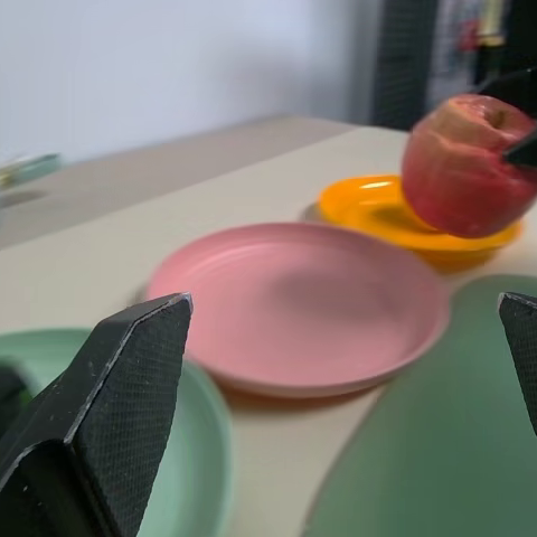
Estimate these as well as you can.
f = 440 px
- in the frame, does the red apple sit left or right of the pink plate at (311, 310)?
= right
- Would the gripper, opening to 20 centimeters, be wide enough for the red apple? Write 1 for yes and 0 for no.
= 1
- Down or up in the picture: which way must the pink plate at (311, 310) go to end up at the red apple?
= up
